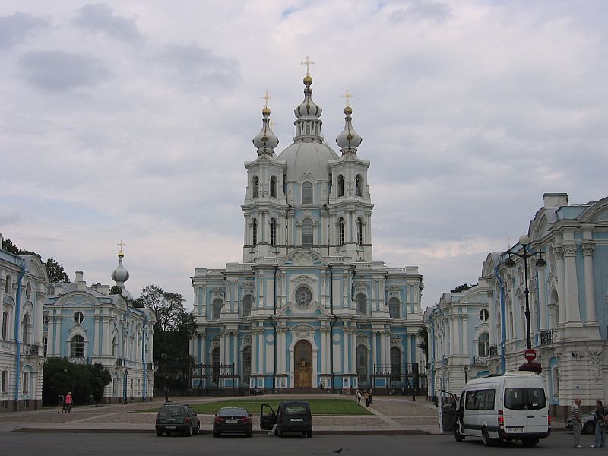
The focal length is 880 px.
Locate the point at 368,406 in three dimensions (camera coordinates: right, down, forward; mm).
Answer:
(4265, 11835, 58188)

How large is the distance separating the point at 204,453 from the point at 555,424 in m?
19.8

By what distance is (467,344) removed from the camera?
212 ft

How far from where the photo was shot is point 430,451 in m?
24.4

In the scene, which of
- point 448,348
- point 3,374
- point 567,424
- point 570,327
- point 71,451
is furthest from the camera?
point 448,348

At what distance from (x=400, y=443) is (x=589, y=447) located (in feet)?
19.1

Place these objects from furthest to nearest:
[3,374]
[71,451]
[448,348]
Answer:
1. [448,348]
2. [3,374]
3. [71,451]

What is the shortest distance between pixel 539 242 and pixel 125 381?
40.8 m

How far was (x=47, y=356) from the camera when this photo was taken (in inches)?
2712

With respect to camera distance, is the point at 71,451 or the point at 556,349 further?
the point at 556,349

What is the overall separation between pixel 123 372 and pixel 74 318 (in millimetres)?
6619

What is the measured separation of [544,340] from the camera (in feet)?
135

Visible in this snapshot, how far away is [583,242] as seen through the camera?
39.1 metres

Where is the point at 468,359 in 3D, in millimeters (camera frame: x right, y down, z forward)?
(12076, 9678, 64312)

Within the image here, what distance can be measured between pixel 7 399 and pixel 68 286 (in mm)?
25701

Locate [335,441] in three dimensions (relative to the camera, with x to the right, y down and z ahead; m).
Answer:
(1.05, 7.15, 29.27)

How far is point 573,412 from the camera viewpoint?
90.8ft

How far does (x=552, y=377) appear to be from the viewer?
41.0 m

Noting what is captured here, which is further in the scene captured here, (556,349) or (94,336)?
(94,336)

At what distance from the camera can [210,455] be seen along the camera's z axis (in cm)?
2247

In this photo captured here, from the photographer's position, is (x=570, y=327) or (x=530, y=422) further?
(x=570, y=327)

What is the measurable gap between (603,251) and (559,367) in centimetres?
556

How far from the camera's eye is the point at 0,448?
24.2 meters
